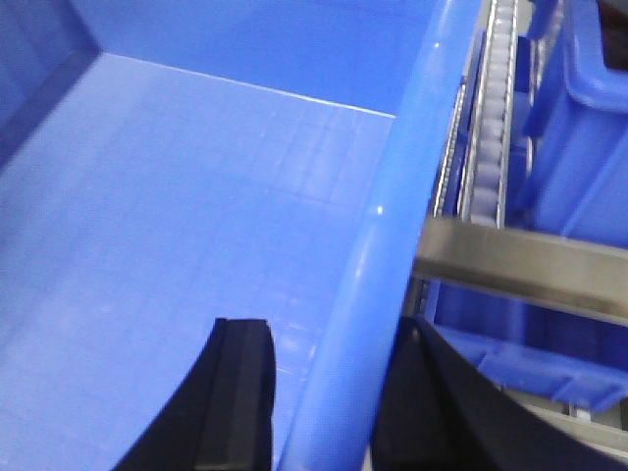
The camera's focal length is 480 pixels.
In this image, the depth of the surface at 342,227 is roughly 312 millimeters.
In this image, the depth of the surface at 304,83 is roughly 348 millimeters.
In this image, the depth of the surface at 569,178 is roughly 353 millimeters.
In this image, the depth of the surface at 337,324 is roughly 101 millimeters.
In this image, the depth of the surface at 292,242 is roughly 297 millimeters.
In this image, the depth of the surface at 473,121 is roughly 546 millimeters.
